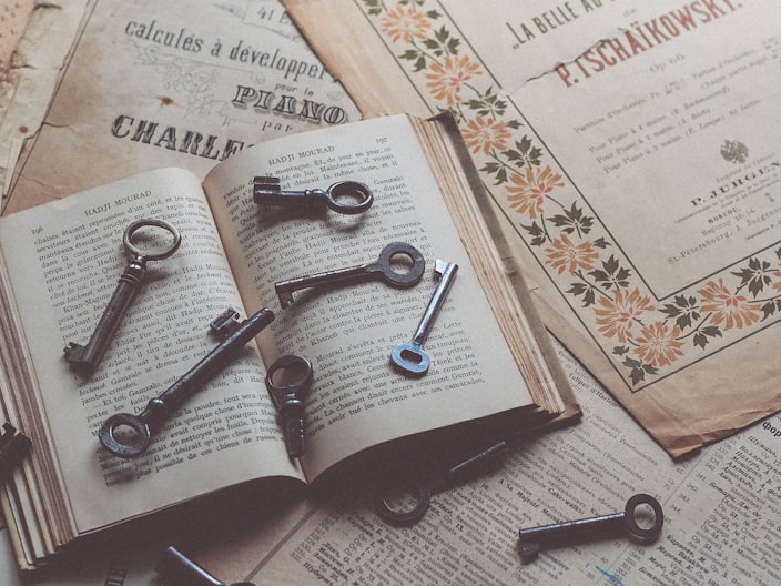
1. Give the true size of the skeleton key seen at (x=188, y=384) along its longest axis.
I make the skeleton key seen at (x=188, y=384) about 89 millimetres.
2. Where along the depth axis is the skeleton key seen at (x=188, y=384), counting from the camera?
Somewhere near 626 millimetres.
